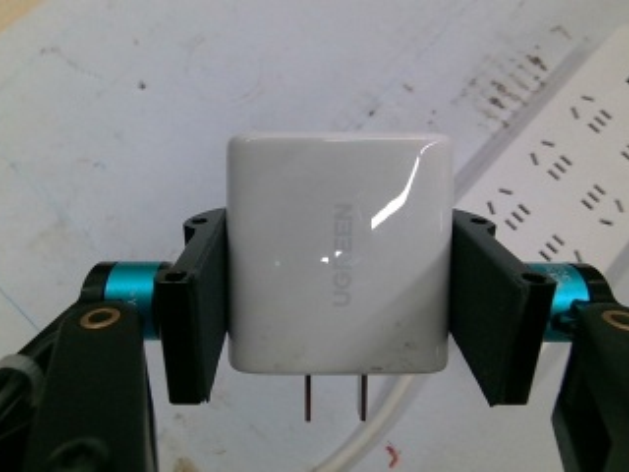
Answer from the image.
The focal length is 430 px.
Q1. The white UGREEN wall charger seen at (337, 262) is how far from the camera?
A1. ~9.1 centimetres.

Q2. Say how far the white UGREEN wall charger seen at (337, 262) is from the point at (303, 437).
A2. ~17.9 centimetres.

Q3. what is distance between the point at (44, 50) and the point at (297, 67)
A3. ~16.6 centimetres.

